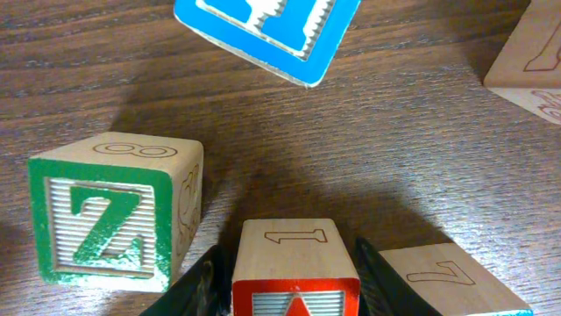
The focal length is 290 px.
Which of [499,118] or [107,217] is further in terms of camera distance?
[499,118]

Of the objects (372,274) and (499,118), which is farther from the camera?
(499,118)

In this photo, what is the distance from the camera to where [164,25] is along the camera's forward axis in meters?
0.081

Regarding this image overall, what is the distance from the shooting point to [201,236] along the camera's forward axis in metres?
0.098

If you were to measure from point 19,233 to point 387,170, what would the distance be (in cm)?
12.6

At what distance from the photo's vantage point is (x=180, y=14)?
0.173ft

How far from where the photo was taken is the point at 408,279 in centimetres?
8.3

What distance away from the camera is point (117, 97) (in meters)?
0.086

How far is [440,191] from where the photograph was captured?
97mm

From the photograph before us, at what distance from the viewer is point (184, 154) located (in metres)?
0.074

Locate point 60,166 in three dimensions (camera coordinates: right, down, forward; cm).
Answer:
(-4.8, 0.2, 6.1)

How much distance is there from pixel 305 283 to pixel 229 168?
4.3cm

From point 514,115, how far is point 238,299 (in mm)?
101

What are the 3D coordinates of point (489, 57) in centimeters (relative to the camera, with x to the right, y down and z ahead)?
(6.3, -3.1, 8.6)

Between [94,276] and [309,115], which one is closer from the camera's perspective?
[94,276]

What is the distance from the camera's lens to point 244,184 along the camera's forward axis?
0.094 m

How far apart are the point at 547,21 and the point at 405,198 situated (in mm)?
60
